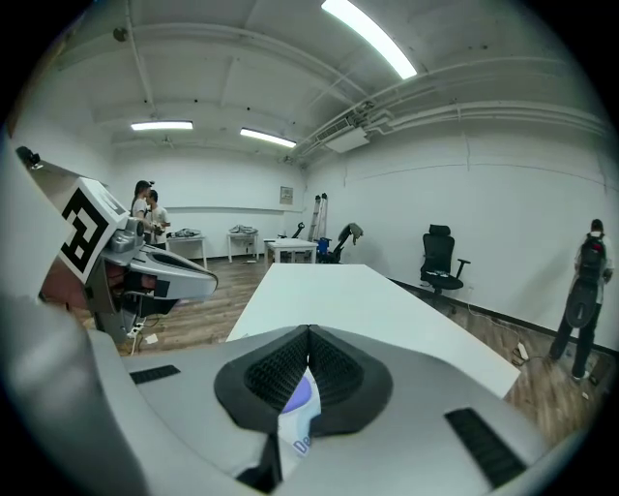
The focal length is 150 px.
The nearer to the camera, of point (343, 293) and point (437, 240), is point (343, 293).
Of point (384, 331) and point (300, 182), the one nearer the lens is point (384, 331).
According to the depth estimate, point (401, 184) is 2.33 m from the camera.
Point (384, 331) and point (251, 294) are 2.10 m apart.
